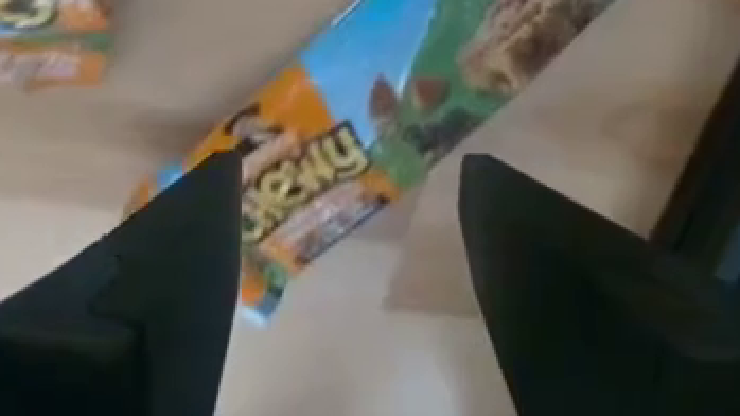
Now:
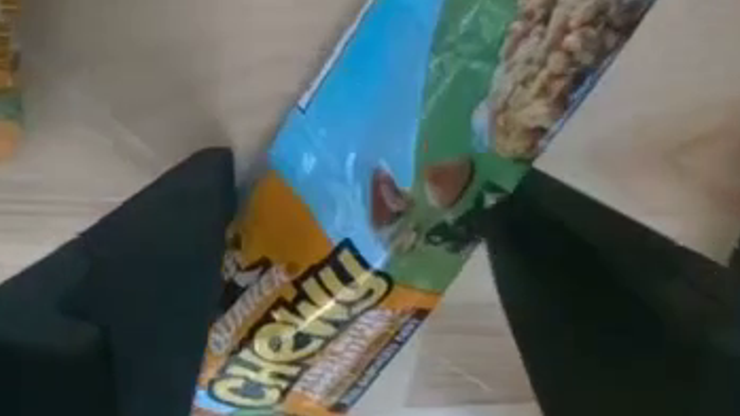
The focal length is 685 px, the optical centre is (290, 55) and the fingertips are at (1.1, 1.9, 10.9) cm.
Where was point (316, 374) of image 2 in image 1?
[296, 223]
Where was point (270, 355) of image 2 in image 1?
[269, 197]
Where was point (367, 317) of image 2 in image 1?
[346, 185]
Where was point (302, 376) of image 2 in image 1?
[285, 222]
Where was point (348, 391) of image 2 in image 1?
[313, 246]
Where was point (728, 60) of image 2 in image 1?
[657, 48]
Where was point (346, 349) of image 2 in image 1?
[323, 208]
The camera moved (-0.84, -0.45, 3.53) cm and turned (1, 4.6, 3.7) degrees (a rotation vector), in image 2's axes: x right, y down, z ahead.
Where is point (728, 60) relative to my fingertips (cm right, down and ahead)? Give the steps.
Match in image 1: (657, 48)
Lens distortion: small
With the camera's turn undone = (657, 48) rotated by (-1, -4.6, -3.7) degrees = (588, 39)
Shift in x = 588 − 728 = -140 px
Pixels from centre = 588 − 290 = 298 px
Depth = (focal length × move right − pixels from centre × move ahead) ÷ shift = (685 × (-0.84) − 298 × 3.53) ÷ (-140) = (-575.4 − 1051.94) ÷ (-140) = -1627.34 ÷ (-140) = 11.6 cm
Right of the camera = (x − centre x) × depth ÷ focal length = (728 − 290) × 11.6 ÷ 685 = 7.4 cm
Down from the camera = (y − centre y) × depth ÷ focal length = (60 − 55) × 11.6 ÷ 685 = 0.1 cm
Offset = (right, down, depth) − fingertips = (7.4, 0.1, 11.6) − (1.1, 1.9, 10.9) = (6.3, -1.8, 0.7) cm
If I closed now, would that point be between the fingertips? no
